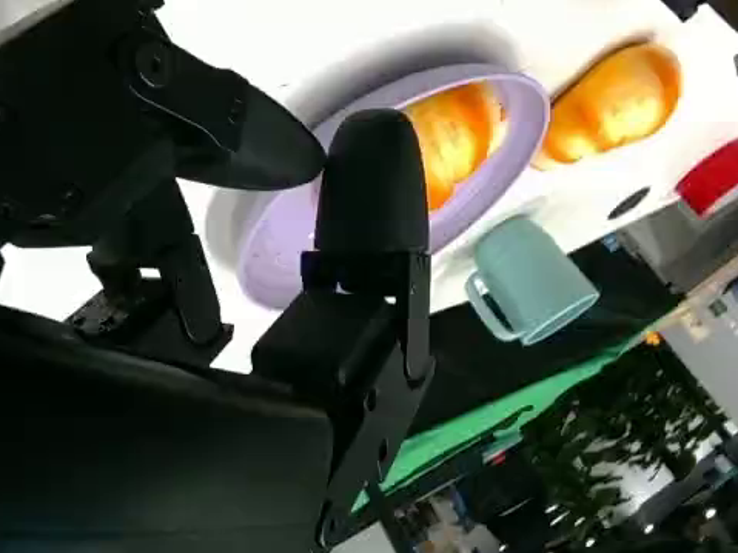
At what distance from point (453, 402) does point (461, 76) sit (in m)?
0.75

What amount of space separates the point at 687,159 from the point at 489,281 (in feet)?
1.05

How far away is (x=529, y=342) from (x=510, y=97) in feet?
0.94

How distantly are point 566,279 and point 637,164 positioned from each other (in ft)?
0.56

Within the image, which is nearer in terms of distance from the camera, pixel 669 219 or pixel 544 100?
pixel 544 100

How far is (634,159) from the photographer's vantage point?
1.909ft

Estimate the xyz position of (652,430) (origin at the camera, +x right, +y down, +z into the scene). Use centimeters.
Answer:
(187.8, 102.6, 406.2)

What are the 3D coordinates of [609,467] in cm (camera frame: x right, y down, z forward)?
(162.0, 129.4, 412.5)

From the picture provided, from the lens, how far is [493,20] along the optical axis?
0.930 ft

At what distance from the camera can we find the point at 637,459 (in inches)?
160.11

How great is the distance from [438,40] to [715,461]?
5.08 meters

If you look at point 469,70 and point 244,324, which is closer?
point 469,70

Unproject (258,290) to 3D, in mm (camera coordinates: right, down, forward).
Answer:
(-62, 8, 336)

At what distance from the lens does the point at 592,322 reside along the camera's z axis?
1.11m

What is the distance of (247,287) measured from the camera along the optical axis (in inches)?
12.39

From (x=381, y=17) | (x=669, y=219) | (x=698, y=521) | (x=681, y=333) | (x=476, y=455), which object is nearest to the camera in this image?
(x=381, y=17)

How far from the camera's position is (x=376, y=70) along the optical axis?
270 millimetres

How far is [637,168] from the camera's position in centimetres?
61.3

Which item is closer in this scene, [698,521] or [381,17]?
[381,17]

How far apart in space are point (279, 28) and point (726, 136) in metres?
0.63

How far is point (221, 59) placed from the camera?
0.724ft

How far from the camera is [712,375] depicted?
254.2 cm

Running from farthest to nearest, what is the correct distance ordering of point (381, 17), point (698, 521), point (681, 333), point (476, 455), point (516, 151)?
point (698, 521) > point (681, 333) > point (476, 455) > point (516, 151) > point (381, 17)
